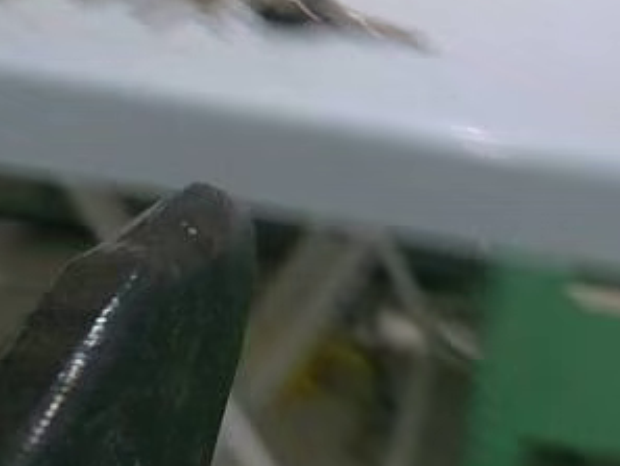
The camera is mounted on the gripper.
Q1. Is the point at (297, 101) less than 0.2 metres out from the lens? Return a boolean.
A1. False

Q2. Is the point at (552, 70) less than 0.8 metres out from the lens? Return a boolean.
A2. True

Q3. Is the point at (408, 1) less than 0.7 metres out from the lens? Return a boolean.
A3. True

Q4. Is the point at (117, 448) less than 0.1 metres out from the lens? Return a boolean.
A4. True

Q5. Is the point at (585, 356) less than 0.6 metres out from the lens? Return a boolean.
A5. False

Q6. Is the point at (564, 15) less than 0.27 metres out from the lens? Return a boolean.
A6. False

